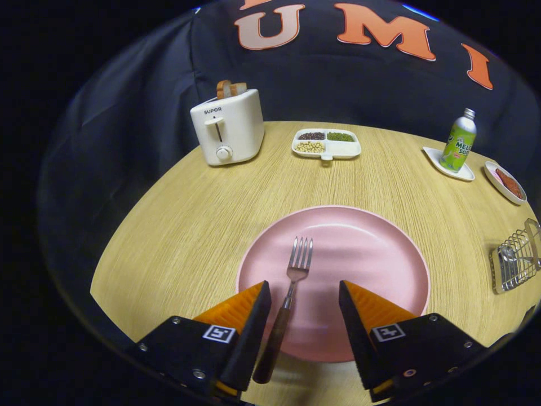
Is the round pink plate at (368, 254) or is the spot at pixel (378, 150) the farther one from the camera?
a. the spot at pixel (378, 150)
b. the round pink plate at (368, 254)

a

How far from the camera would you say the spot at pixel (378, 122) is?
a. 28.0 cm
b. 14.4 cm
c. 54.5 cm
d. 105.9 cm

c

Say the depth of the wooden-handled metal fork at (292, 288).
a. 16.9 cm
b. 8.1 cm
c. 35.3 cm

a

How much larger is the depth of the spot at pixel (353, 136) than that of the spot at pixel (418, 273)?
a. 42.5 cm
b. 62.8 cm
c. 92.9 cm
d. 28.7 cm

d

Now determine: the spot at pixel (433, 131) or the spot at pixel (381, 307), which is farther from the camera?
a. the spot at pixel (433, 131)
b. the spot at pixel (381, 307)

a

